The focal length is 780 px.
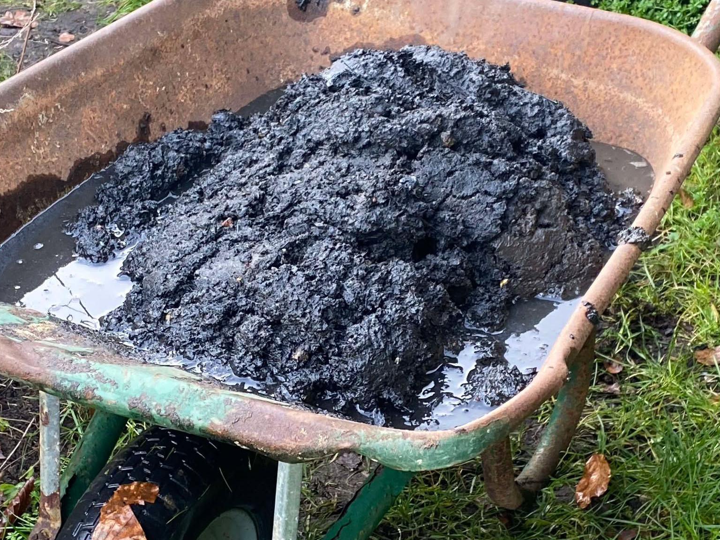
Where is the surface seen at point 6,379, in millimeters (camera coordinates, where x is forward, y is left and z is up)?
(2337, 1061, -329)

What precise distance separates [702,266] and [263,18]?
1.56 metres

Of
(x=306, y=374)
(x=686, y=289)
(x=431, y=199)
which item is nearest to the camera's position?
(x=306, y=374)

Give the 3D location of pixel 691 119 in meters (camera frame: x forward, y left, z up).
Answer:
(1.77, -0.75, 0.34)

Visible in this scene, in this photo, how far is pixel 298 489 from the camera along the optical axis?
1.18 metres

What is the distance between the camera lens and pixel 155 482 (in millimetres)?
1343

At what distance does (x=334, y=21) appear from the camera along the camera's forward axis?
229 centimetres

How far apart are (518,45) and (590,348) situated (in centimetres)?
93

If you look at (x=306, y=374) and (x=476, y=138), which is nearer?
(x=306, y=374)

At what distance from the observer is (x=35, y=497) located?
1994 millimetres

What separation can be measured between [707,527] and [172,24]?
1806 mm

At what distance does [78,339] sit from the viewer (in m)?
1.30

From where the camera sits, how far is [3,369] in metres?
1.07

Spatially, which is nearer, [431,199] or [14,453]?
[431,199]

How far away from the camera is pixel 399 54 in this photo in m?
1.94

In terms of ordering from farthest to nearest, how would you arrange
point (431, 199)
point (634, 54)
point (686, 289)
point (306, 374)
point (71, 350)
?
1. point (686, 289)
2. point (634, 54)
3. point (431, 199)
4. point (306, 374)
5. point (71, 350)

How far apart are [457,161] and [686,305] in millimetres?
1150

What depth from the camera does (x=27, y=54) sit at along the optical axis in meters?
3.76

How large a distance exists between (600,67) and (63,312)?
57.5 inches

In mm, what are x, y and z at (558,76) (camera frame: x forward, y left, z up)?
(2127, -536, 523)

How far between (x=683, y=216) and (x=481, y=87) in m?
1.20

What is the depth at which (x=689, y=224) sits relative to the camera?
8.65ft
